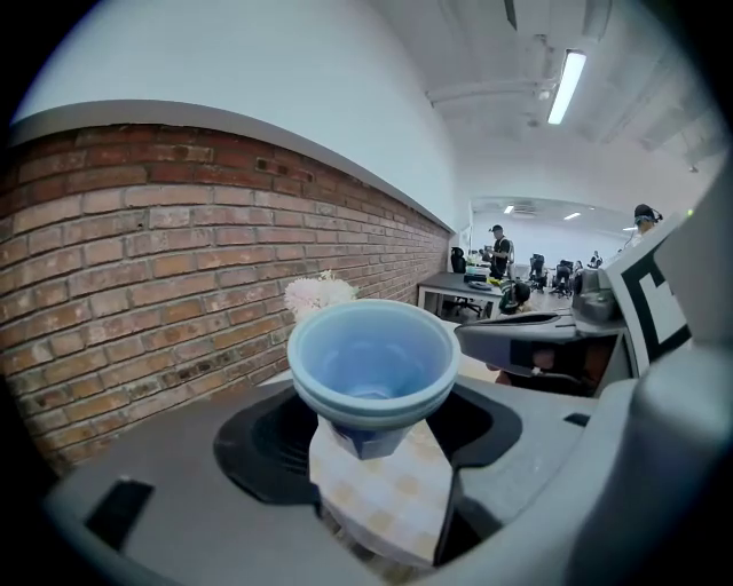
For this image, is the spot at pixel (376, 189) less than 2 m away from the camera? yes
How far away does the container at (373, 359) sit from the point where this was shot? 0.093 m
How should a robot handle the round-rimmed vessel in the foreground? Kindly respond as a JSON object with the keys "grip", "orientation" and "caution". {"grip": "Hold the outer wall with gentle, even pressure.", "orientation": "Keep the open rim facing upward.", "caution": "Avoid squeezing hard enough to deform it or let it slip."}
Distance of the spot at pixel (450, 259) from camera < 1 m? no
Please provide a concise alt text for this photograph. A wrist-mounted camera view shows a blue, round-rimmed vessel at the gripper beside a brick wall, with people in a bright room beyond.
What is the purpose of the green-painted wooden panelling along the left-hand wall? The lower part of the left-hand wall is not green-painted wooden panelling but reddish brick, and its purpose cannot be determined from the photograph.
